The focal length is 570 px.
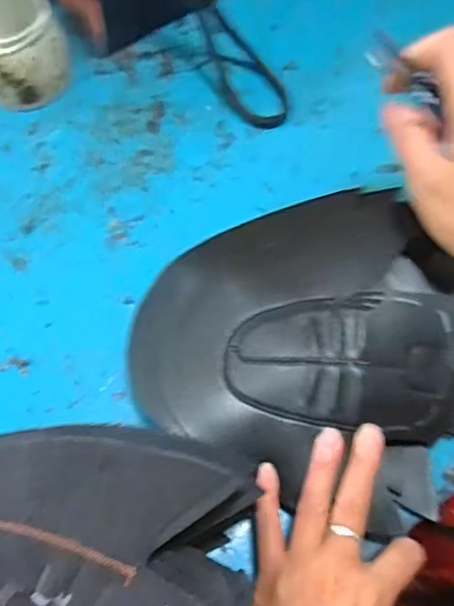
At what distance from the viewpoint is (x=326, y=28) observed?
1.711 feet

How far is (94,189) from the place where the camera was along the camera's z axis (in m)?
0.430

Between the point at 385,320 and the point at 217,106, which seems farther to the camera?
the point at 217,106

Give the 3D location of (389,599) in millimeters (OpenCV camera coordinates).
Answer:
(85, 152, 264)

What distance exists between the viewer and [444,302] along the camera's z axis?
13.86 inches

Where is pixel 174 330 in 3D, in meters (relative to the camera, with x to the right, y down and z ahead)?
(-0.032, 0.022, 0.354)

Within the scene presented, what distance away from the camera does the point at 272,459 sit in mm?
324

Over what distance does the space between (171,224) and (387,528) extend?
0.248 metres

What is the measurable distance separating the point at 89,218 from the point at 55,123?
3.50 inches

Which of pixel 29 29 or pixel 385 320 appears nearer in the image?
pixel 385 320

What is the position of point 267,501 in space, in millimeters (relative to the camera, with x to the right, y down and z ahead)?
(23, 114, 304)

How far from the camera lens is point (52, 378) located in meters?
0.362

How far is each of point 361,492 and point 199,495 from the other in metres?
0.103

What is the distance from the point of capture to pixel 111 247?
0.408m

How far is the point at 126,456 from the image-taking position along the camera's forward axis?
0.255m

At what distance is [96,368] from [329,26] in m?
0.328

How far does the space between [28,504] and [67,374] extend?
0.413 feet

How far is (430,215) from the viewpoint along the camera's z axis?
34.0cm

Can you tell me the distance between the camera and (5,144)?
1.463 feet

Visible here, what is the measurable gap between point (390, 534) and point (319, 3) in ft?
1.352
